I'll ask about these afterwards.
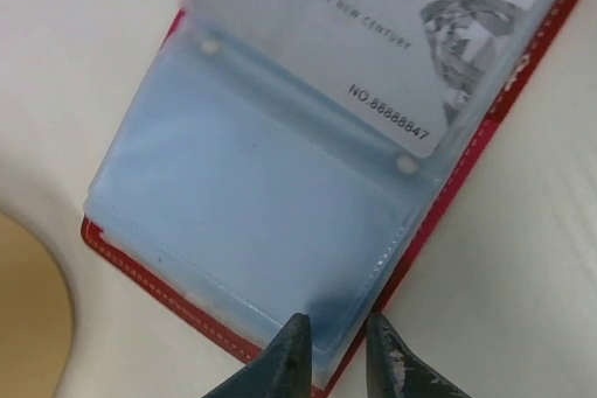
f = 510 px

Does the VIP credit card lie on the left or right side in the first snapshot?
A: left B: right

B

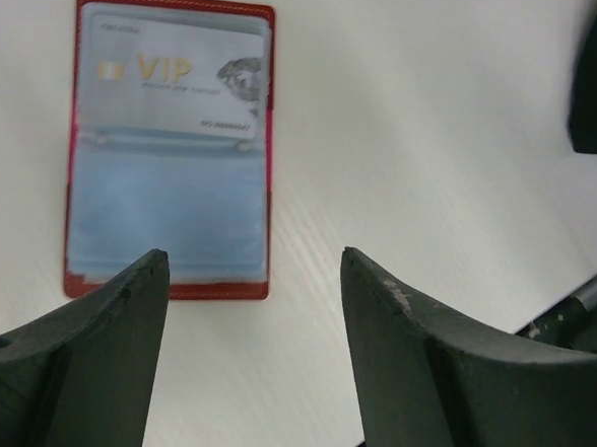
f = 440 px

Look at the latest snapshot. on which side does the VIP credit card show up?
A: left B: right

A

